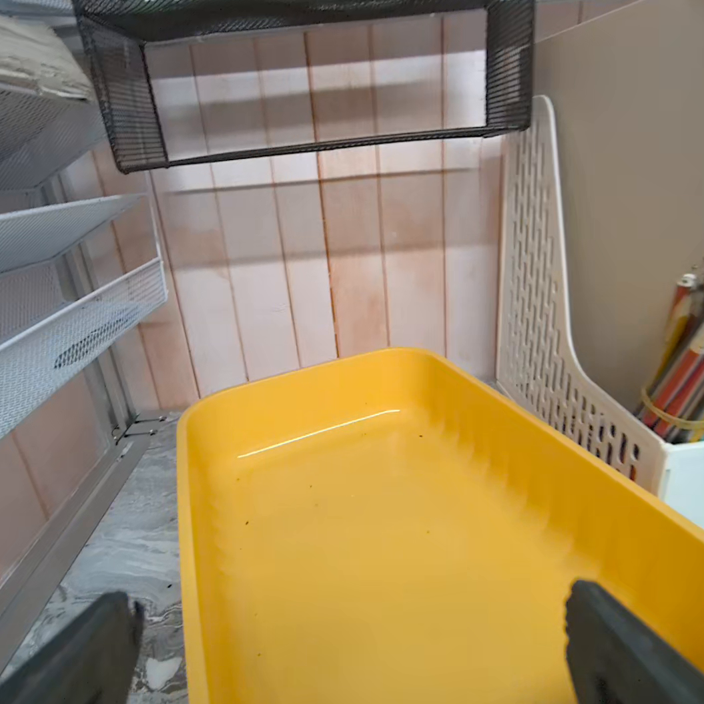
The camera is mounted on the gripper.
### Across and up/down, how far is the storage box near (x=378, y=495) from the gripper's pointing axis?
23 millimeters to the right / 176 millimeters down.

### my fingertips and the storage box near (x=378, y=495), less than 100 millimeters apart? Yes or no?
No.

